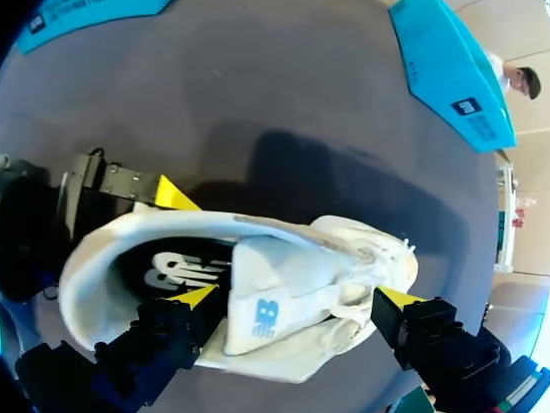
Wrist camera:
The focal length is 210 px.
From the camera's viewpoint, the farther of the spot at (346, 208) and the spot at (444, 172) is the spot at (444, 172).
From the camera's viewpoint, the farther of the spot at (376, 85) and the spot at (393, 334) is the spot at (376, 85).
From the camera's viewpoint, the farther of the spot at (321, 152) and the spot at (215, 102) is the spot at (321, 152).
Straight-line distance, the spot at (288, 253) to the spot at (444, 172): 37 centimetres.
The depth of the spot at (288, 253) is 10 centimetres.
